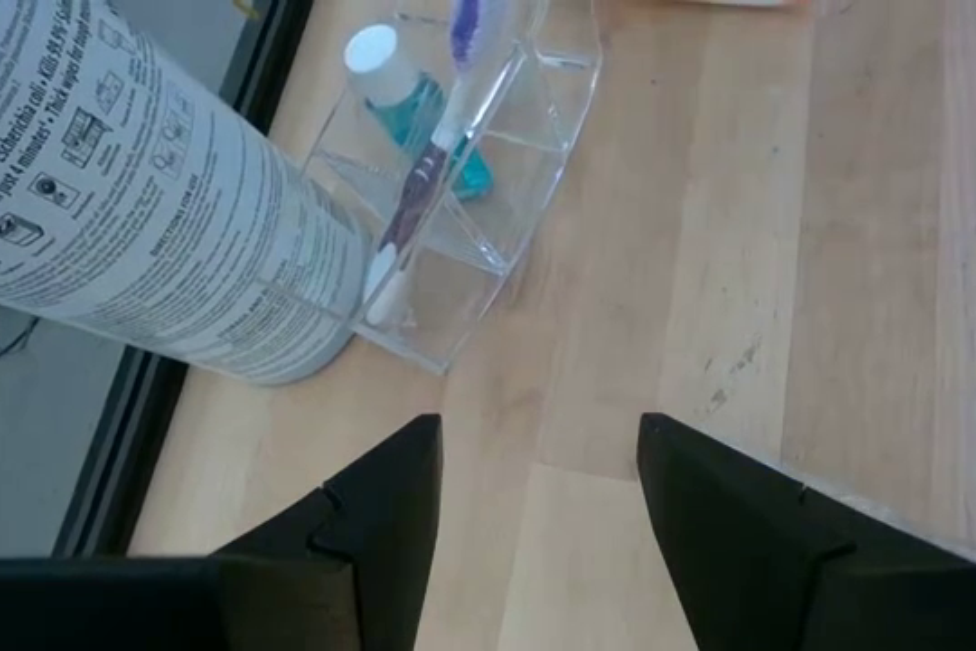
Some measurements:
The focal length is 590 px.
With a gradient filter shading the lower part of the frame, which of the tall jar or the teal white-capped tube receives heavier shading? Answer: the tall jar
Slicing the image top to bottom at a point between the tall jar and the teal white-capped tube, would the tall jar be in the left or right half? Answer: left
If one sentence says the tall jar is not left of centre and another says the tall jar is not right of centre, which sentence is wrong, the second or the first? Answer: the first
Would an arrow drawn from the gripper pointing toward the teal white-capped tube aim to the right or left? Answer: left
